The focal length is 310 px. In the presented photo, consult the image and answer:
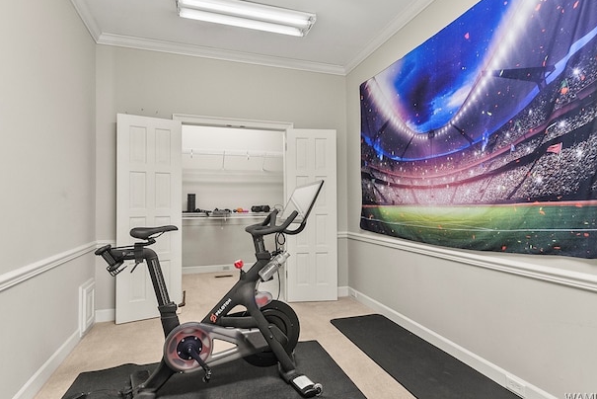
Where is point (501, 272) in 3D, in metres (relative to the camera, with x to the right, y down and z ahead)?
(1.37, 0.49, 2.09)

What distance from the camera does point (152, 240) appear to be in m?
1.95

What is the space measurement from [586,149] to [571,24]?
70cm

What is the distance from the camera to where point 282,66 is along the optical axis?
3.97 metres

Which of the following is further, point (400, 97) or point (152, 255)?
point (400, 97)

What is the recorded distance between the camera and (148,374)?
6.98ft

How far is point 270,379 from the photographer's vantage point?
2.13 meters

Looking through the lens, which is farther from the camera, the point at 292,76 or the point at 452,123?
the point at 292,76

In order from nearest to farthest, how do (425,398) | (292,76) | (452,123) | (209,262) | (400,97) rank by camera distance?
(425,398) < (452,123) < (400,97) < (292,76) < (209,262)

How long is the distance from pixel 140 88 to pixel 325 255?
9.70 ft

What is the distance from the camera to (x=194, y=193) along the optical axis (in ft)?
18.5

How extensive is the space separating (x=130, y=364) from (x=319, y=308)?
199cm

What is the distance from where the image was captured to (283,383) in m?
2.08

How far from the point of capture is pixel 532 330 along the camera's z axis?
6.24 feet

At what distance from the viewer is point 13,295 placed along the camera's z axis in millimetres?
1744

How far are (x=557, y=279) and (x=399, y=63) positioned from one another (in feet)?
7.58

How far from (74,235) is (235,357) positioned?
181 cm

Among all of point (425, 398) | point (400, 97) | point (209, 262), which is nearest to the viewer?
point (425, 398)

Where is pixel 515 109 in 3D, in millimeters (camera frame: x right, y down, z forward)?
(1390, -579, 1980)

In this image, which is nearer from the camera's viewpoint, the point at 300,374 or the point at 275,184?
the point at 300,374

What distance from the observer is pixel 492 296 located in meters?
2.15

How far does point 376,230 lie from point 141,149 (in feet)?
8.99

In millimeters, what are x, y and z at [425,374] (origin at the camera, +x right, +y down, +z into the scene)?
(902, 1243, 2188)
